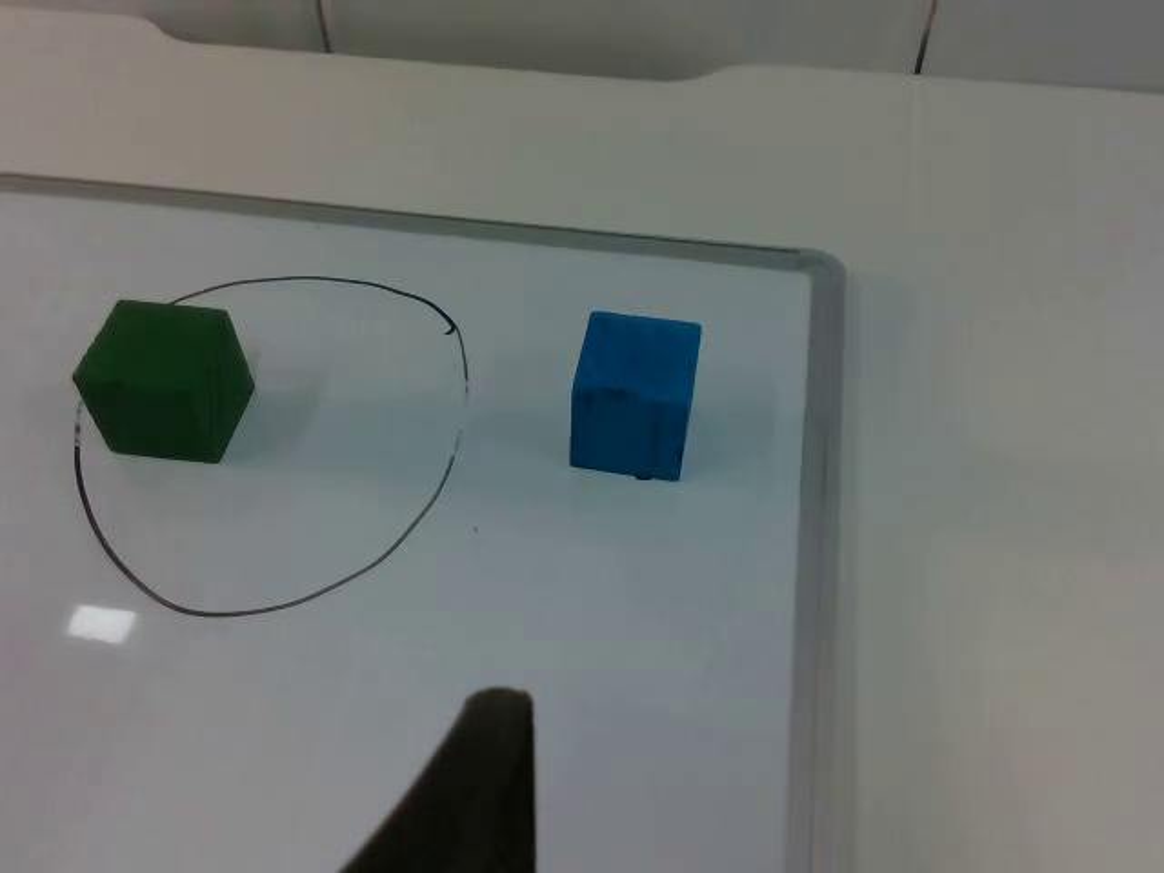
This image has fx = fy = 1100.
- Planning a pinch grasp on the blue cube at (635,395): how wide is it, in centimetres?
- 5.0 cm
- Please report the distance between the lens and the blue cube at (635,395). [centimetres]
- 45.5 cm
